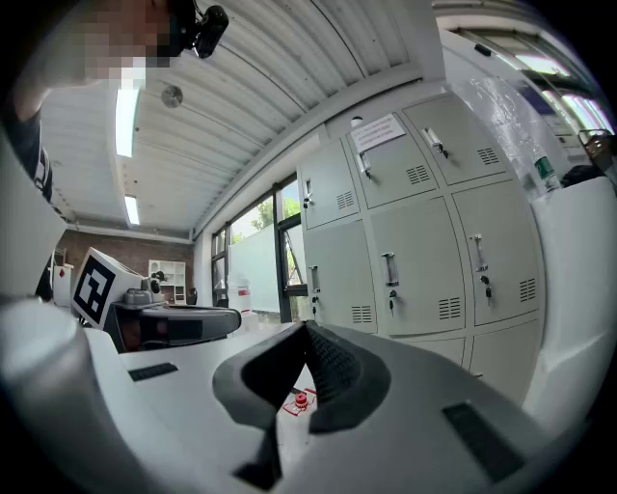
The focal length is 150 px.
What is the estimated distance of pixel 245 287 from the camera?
1500 mm

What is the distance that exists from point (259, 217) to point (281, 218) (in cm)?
60.6

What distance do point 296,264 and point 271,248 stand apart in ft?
1.539

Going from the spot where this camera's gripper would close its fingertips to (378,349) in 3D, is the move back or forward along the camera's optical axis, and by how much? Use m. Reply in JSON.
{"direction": "back", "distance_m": 0.047}

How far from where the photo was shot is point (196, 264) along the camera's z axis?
342.4 cm

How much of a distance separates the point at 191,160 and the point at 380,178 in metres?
2.433

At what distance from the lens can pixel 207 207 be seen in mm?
2846

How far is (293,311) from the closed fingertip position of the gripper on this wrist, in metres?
1.767

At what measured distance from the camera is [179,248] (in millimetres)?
3396

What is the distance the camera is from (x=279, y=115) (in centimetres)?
126.9

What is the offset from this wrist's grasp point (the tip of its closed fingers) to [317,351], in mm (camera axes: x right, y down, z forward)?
(14, 17, -19)

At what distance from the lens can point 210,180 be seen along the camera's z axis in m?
2.078

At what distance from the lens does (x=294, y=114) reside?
1281mm

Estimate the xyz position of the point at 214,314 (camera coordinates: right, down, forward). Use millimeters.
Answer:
(-96, 67, 129)

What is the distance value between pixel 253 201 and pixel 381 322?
2.538 m

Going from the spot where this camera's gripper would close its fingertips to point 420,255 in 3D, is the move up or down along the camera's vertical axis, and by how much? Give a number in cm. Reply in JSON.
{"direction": "up", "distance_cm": 3.6}

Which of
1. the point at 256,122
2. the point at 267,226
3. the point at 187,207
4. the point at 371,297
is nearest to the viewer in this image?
the point at 371,297

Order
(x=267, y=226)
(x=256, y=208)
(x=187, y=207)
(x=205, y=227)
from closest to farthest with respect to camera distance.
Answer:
(x=267, y=226) → (x=256, y=208) → (x=187, y=207) → (x=205, y=227)

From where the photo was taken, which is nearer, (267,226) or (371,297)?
(371,297)

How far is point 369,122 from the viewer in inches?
20.30

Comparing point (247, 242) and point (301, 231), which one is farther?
point (247, 242)

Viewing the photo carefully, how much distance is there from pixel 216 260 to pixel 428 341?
154.58 inches

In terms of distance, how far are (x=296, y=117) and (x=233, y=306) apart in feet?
7.283

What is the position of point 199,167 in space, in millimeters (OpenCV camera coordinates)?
(-1634, -1242, 1724)

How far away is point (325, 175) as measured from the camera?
646 mm

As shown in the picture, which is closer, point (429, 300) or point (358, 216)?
point (429, 300)

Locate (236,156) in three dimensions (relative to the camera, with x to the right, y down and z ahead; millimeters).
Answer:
(-1003, -1317, 1741)
